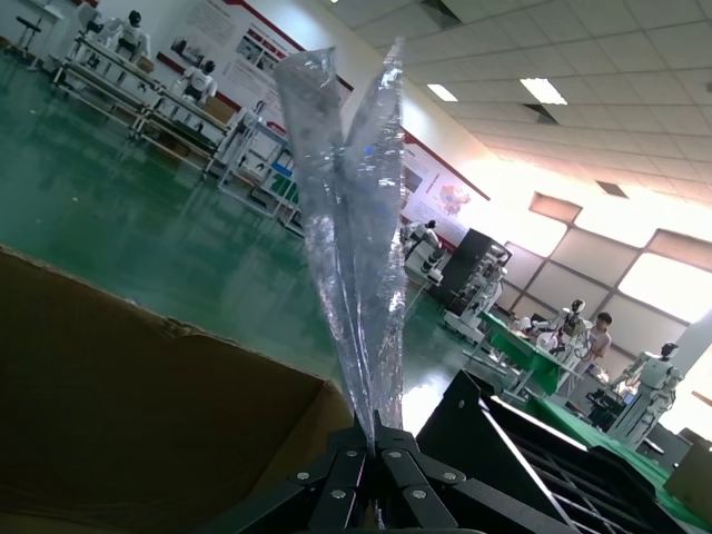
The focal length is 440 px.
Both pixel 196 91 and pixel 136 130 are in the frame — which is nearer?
pixel 136 130

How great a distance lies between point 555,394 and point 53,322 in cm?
638.9

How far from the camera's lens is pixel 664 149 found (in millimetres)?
5394

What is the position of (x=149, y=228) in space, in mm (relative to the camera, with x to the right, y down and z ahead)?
(-1463, -262, 3129)

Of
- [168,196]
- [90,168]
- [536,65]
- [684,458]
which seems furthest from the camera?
[536,65]

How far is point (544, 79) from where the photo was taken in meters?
5.47

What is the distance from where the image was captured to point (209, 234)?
385.5 cm

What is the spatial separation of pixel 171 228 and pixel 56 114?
2239 mm

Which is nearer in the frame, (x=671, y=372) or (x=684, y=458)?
(x=684, y=458)

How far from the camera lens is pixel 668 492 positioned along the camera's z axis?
5.384ft

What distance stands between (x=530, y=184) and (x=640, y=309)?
2884 mm

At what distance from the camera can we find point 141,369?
0.838 feet

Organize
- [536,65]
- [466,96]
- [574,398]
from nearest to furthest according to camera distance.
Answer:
[536,65]
[574,398]
[466,96]

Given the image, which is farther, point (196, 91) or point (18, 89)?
point (196, 91)

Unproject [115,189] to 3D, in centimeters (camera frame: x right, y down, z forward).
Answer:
(-187.7, -59.5, 342.3)

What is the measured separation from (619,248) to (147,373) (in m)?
8.33

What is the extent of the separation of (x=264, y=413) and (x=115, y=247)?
260.3 cm

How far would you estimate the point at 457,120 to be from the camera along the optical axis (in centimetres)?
809.5

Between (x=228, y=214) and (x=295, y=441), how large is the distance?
16.314 ft

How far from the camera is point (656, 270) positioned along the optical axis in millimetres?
6875

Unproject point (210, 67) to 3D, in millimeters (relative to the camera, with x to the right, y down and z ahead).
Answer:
(-2220, -3087, 6773)

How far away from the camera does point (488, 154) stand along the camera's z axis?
8.15m

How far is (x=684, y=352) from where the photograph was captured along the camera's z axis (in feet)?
19.57
